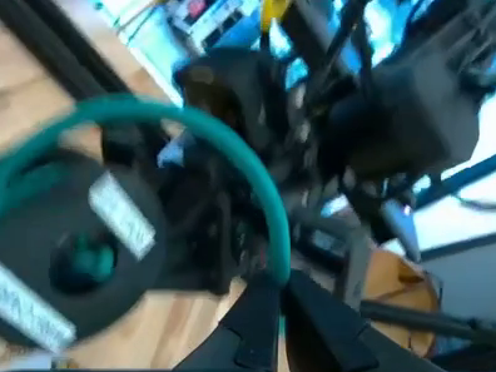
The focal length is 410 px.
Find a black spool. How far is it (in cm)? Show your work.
Location: (53, 221)
Opposite edges: (28, 289), (94, 161)
Apparent size = √((94 − 28)² + (289 − 161)²) = 144 px
Physical size ≈ 4.4 cm
Depth = focal length × physical size / apparent size = 410 × 4.4 / 144 = 12.5 cm
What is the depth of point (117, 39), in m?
0.539
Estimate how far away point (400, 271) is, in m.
1.374
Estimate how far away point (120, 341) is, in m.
0.324
